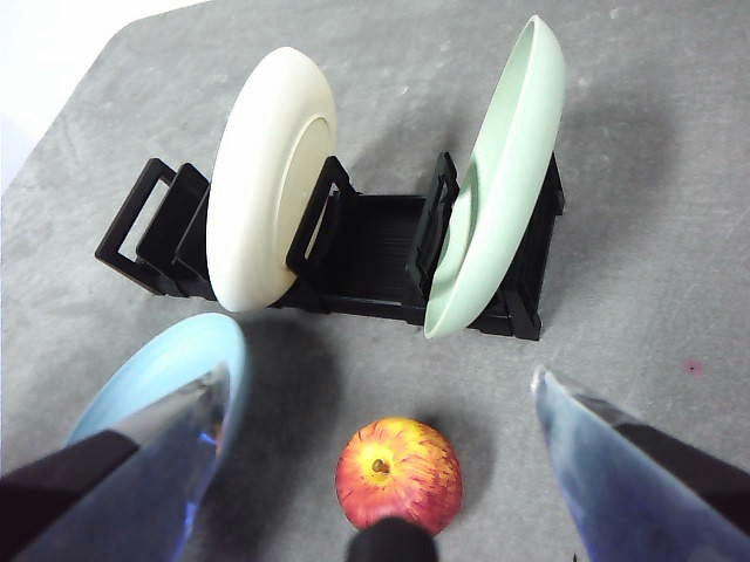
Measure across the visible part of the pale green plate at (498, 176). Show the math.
Real size ~ 16.1 cm
Edge pixels: (452, 331), (553, 33)
Size in pixels = sqrt((553 - 452)**2 + (331 - 33)**2) = 315 px
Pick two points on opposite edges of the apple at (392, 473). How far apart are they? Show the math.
Real size ~ 7.4 cm
Edge pixels: (337, 469), (462, 479)
Size in pixels = sqrt((462 - 337)**2 + (479 - 469)**2) = 125 px
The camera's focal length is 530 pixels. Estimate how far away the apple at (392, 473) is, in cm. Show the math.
Distance = focal length * real size / size in pixels = 530 * 7.4 / 125 = 31.4 cm
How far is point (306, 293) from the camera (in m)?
0.433
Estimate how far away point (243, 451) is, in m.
0.417
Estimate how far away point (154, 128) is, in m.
0.724
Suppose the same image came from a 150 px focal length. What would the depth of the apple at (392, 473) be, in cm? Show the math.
Distance = focal length * real size / size in pixels = 150 * 7.4 / 125 = 8.9 cm
